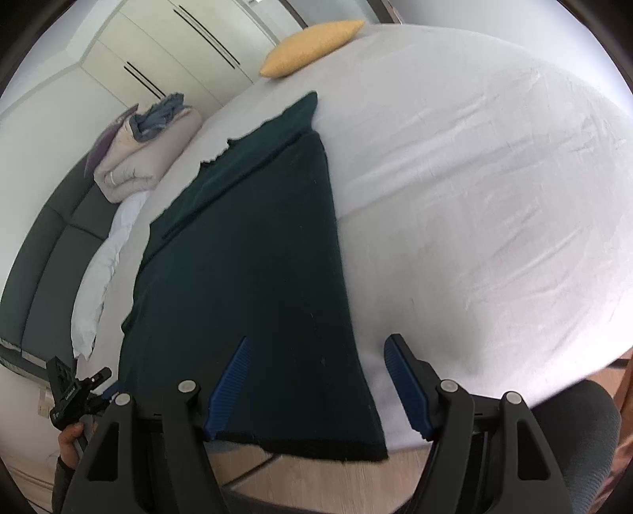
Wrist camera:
Prompt: Estimate how far from the lens the surface at column 156, row 150 is.
Response: Approximately 103.3 cm.

Prompt: what depth is the surface at column 307, row 382 at
Response: Approximately 13.6 cm.

Prompt: camera to the surface at column 342, row 199 distance pls
Response: Approximately 19.3 cm.

